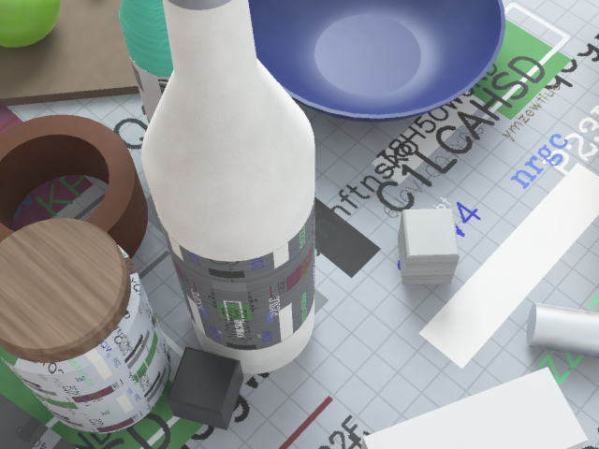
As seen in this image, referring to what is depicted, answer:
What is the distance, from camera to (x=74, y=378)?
1.311ft

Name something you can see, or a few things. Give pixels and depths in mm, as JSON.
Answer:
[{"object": "cube", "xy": [206, 388], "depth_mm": 464}, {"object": "block", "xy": [428, 246], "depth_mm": 501}]

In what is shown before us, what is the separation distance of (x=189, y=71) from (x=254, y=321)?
17.4 cm

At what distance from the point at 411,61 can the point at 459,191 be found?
11.6 cm

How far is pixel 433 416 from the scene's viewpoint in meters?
0.457

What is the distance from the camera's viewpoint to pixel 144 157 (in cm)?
35.4

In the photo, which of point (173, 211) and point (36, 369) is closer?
point (173, 211)

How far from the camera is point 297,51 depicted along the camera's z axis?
0.623 meters

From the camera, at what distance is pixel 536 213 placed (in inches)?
21.91

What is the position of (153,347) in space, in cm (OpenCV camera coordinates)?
(-8.0, 6.7, 44.7)

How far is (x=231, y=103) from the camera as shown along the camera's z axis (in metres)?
0.310

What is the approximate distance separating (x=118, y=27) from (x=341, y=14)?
0.173 meters

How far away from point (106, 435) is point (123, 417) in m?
0.028

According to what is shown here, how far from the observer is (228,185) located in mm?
331

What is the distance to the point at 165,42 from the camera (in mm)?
449

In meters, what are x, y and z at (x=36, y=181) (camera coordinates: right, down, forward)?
(-0.182, -0.029, 0.568)

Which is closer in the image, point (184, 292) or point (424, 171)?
point (184, 292)

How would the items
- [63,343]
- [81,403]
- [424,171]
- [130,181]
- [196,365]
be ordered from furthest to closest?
[424,171], [130,181], [196,365], [81,403], [63,343]
